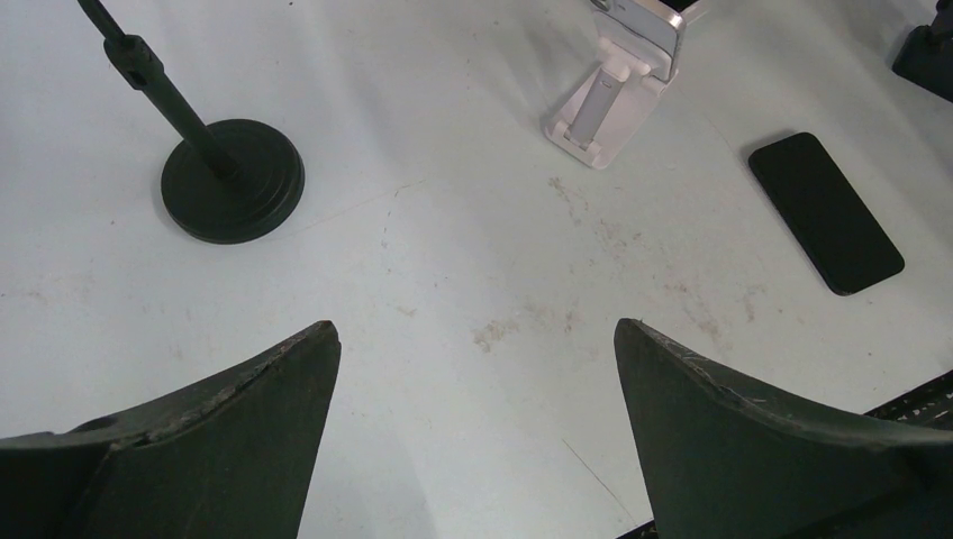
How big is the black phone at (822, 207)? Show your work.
Real size ≈ 14.5 cm
Opposite edges: (779, 142), (873, 283)
Size in pixels = √((873 − 779)² + (283 − 142)²) = 169 px
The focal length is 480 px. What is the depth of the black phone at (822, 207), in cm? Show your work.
Depth = focal length × real size / size in pixels = 480 × 14.5 / 169 = 41.2 cm
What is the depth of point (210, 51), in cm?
45.2
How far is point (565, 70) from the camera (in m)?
0.465
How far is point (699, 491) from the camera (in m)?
0.091
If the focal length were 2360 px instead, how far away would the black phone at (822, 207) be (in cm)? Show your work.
Depth = focal length × real size / size in pixels = 2360 × 14.5 / 169 = 202.5 cm
